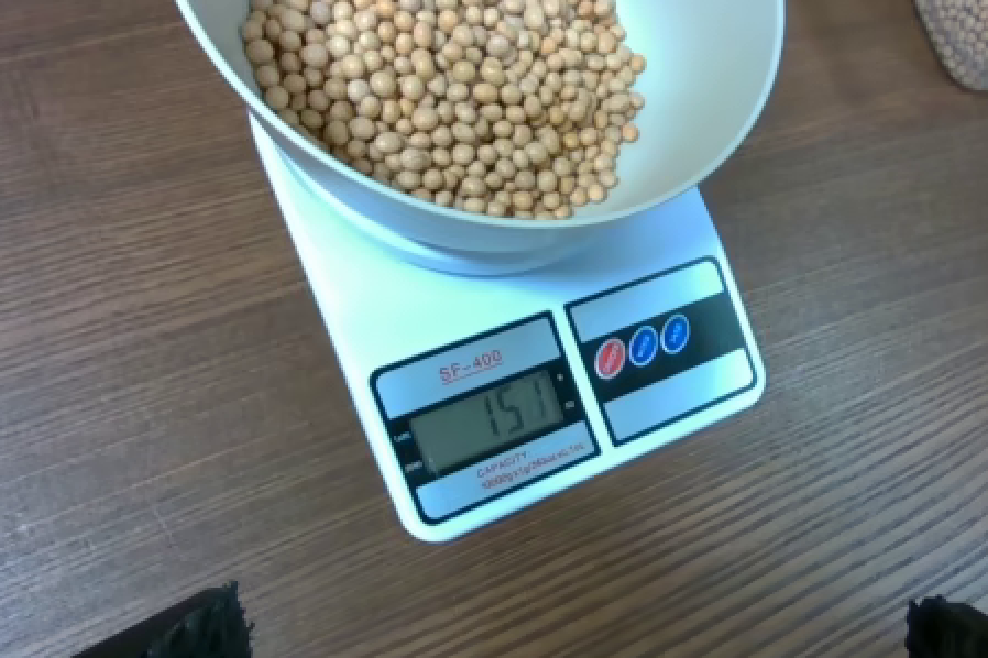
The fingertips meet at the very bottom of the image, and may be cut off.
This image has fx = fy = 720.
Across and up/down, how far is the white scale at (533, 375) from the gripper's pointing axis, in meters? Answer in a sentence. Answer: It's 0.022 m left and 0.039 m down in the gripper's frame.
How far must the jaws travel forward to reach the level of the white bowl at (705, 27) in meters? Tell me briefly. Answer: Close to 0.196 m.
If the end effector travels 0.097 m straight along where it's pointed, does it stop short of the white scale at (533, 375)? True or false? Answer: True
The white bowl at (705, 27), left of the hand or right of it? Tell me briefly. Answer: From what I can see, right.
